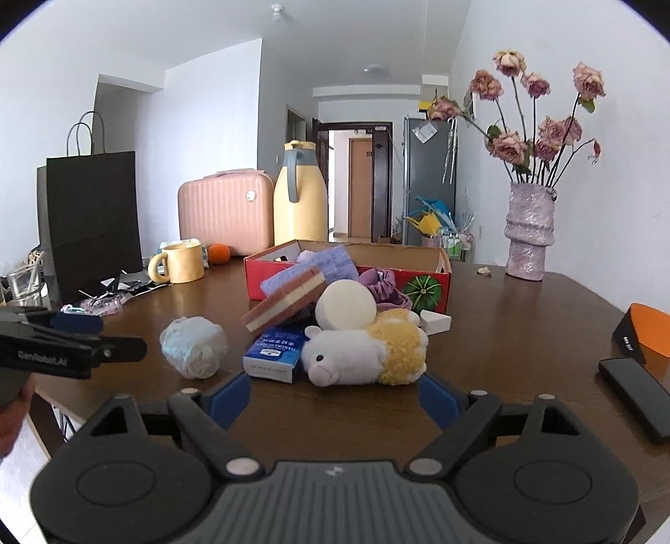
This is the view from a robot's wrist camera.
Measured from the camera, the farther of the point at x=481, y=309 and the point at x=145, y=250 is the point at x=145, y=250.
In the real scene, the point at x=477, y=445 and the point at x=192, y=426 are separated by 7.6 centimetres, point to point.
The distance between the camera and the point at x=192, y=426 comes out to 7.3 centimetres.
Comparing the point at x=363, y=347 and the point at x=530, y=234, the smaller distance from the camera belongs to the point at x=363, y=347.
